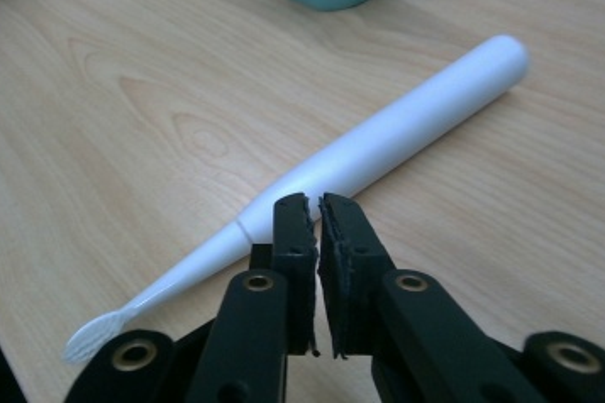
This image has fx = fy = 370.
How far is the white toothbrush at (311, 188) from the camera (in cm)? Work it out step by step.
Real size ≈ 23.7 cm
Endpoints: (65, 351), (525, 48)
Size in the image = √((525 − 65)² + (351 − 48)²) = 551 px
Depth = focal length × real size / size in the image = 370 × 23.7 / 551 = 15.9 cm
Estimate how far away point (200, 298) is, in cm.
15.4
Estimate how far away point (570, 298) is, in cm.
13.2
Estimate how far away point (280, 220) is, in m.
0.089
